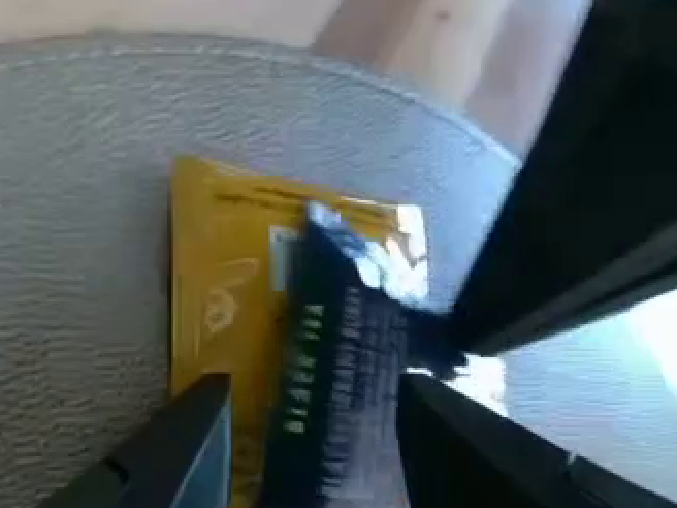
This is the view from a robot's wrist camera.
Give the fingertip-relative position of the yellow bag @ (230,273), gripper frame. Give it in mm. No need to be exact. 15 left; 21 up; 1 forward
